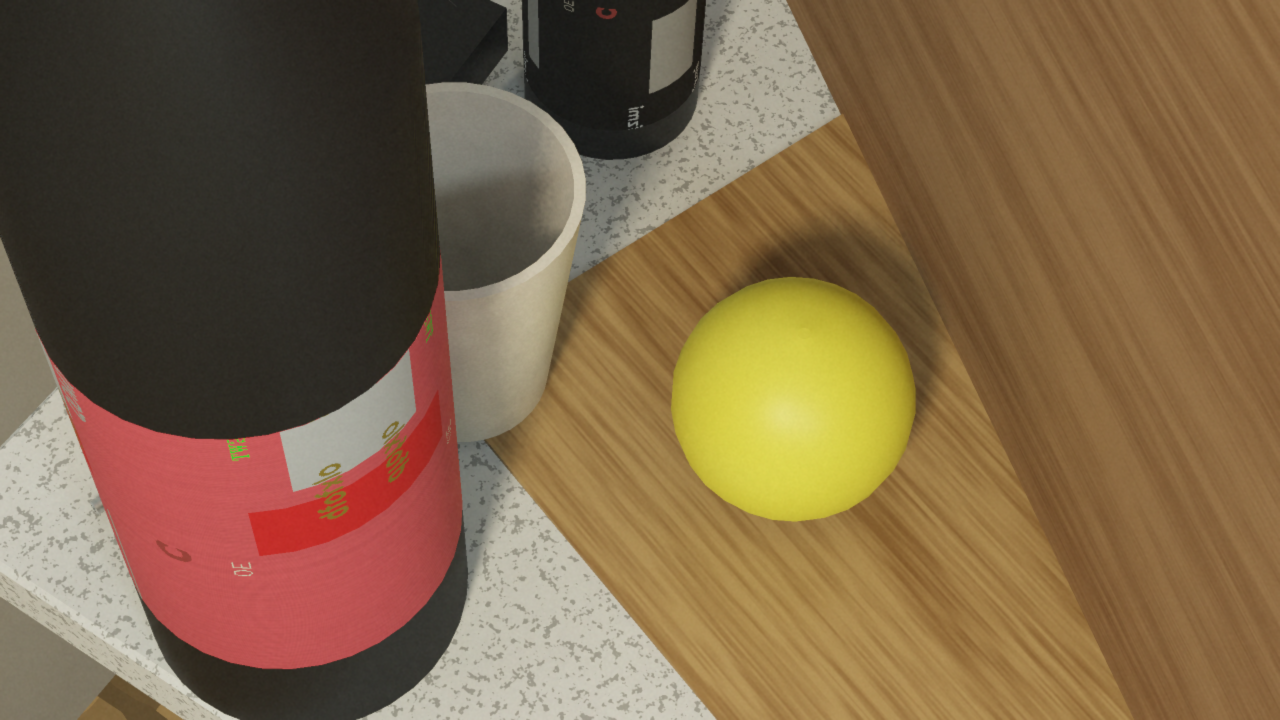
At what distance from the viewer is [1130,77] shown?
0.48 meters

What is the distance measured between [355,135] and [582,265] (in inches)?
10.72

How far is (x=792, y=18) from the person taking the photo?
711 mm

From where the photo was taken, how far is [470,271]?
63.1cm

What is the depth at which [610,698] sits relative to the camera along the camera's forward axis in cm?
58.2

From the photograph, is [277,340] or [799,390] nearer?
[277,340]

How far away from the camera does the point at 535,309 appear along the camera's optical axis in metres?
0.56

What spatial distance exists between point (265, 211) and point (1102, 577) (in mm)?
284

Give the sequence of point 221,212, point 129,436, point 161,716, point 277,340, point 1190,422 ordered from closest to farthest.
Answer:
1. point 221,212
2. point 277,340
3. point 129,436
4. point 1190,422
5. point 161,716

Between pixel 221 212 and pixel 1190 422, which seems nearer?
pixel 221 212

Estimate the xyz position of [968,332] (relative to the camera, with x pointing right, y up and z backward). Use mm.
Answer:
(95, 8, -628)

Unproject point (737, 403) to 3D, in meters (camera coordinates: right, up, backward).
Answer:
(0.025, -0.011, -0.563)

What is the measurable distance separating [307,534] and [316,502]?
0.045 feet

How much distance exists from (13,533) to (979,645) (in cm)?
26.9

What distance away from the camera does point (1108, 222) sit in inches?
20.26

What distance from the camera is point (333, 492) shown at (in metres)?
0.47

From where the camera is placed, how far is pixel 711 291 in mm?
650
